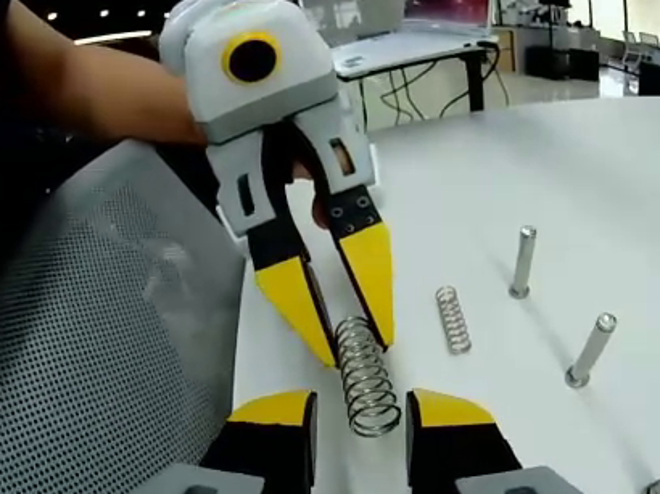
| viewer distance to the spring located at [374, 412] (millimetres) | 105 |
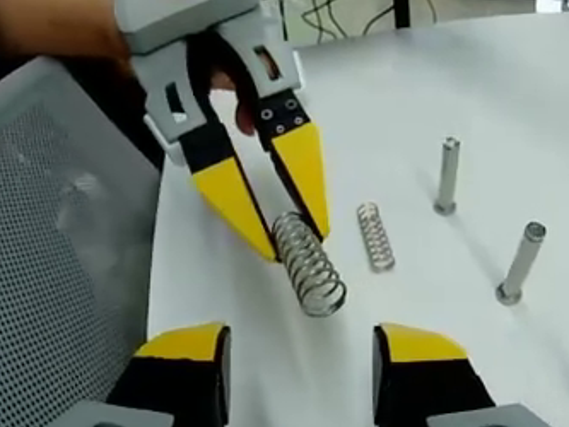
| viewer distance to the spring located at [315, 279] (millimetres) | 125 |
